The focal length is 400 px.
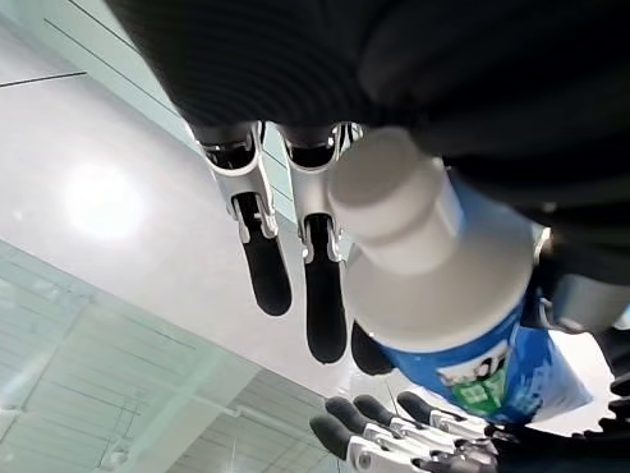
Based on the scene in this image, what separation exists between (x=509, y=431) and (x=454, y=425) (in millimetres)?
48

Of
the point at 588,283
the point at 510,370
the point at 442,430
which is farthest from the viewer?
the point at 442,430

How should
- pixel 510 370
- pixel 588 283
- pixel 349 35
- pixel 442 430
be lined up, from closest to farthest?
1. pixel 349 35
2. pixel 588 283
3. pixel 510 370
4. pixel 442 430

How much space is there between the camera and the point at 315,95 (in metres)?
0.07

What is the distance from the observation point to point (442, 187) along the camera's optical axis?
0.08 meters

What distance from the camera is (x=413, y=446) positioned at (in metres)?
0.19

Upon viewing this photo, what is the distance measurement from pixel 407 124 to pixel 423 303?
4.8 cm

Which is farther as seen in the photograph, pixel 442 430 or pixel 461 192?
pixel 442 430

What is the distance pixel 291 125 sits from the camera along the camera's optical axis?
0.281 feet

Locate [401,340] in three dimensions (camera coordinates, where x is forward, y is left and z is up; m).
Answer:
(0.101, -0.023, -0.027)

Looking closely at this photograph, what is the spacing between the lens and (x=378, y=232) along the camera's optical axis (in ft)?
0.28

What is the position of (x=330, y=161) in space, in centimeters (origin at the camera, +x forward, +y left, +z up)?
(12.8, -0.5, 2.3)

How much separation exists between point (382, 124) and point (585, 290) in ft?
0.20

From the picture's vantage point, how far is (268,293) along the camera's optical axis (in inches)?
6.26

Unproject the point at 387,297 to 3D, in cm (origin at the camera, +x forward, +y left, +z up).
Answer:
(10.2, -1.9, -1.6)

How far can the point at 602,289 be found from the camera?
8.3cm

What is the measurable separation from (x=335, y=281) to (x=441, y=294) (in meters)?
0.07

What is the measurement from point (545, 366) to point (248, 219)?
11.8cm

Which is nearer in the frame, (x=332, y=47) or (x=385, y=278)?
(x=332, y=47)

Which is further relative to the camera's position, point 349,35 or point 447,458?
point 447,458

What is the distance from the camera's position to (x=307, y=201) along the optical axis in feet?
0.47

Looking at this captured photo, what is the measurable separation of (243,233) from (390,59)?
0.10m

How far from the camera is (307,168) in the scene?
0.428 feet
